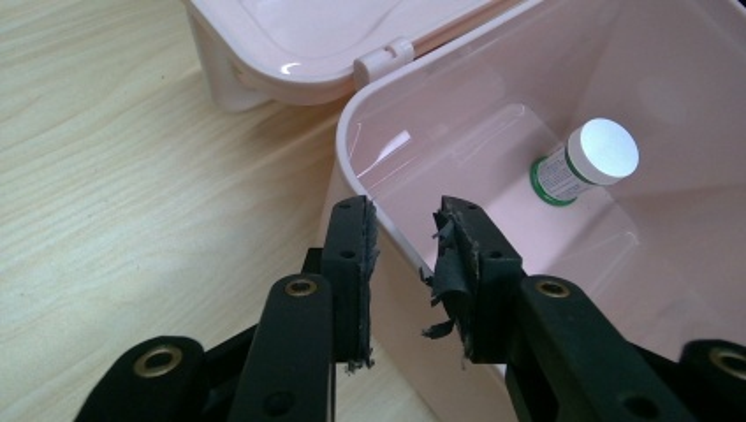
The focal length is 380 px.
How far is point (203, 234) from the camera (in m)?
0.216
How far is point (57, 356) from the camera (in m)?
0.182
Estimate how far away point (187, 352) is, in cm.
6.0
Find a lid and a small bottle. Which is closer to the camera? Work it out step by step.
Lid: pixel (296, 41), depth ≈ 15.1 cm
Small bottle: pixel (597, 160), depth ≈ 22.6 cm
Comparison: 15.1 < 22.6
Closer: lid
